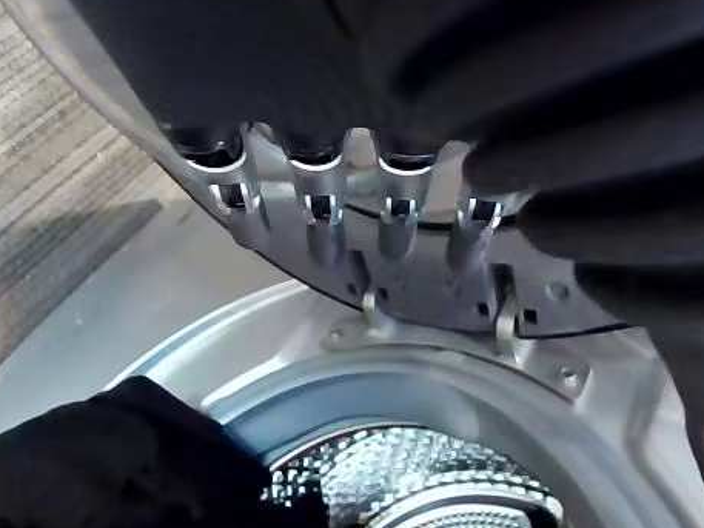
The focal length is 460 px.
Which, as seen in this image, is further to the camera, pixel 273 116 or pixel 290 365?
pixel 290 365

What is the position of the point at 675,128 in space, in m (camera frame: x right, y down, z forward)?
(0.038, -0.016, 0.052)

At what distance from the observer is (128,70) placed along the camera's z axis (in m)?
0.091

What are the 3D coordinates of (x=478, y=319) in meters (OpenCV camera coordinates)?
(0.067, 0.030, 0.241)

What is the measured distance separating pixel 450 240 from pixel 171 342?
8.75 inches

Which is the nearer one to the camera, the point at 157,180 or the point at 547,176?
the point at 547,176

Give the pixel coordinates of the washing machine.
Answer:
[567,431]

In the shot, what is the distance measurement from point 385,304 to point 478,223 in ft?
0.327

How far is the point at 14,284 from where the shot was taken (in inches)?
20.63

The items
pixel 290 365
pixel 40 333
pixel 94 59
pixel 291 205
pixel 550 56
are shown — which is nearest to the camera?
pixel 550 56

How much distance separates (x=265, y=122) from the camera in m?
0.089

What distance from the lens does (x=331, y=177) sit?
6.02 inches

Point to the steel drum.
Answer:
(435, 522)

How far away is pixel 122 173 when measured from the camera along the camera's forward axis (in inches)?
22.94

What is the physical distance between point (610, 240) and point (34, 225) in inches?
23.07

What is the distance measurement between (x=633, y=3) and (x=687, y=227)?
0.089ft

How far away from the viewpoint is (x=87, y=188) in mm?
560

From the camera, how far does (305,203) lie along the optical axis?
169 mm

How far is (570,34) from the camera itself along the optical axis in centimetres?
5.4
